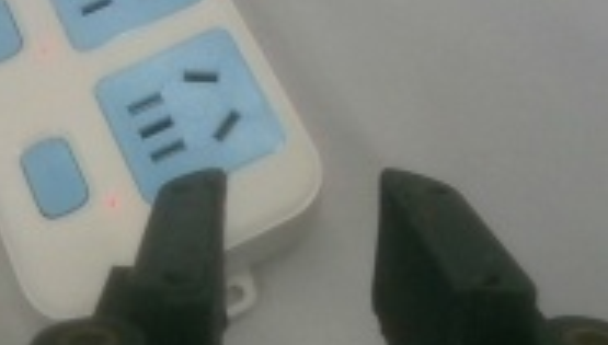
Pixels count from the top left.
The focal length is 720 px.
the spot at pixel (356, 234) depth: 183 millimeters
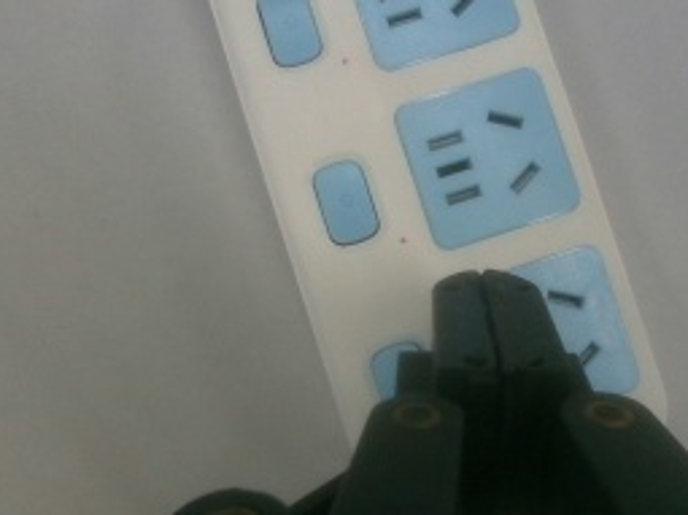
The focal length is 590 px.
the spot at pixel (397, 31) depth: 132 millimeters
